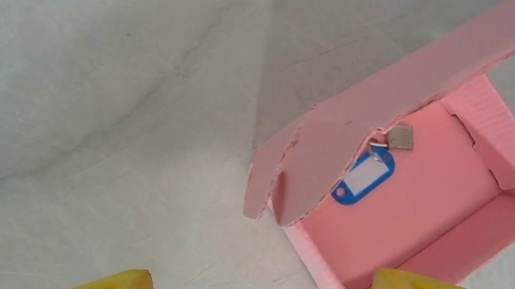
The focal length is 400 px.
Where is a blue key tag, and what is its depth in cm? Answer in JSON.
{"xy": [372, 169], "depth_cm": 26.6}
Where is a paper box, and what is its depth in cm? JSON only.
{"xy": [463, 194], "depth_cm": 27.1}
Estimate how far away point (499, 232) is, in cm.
24.1
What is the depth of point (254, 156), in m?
0.26
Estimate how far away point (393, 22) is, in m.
0.30
